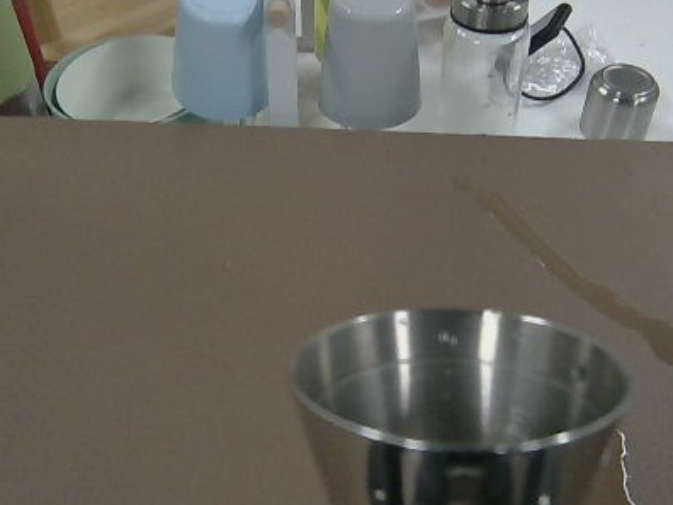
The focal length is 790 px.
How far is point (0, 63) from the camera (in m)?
0.53
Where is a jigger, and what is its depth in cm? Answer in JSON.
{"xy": [490, 483], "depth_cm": 16.9}
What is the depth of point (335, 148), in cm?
48.9
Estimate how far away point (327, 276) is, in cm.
41.5
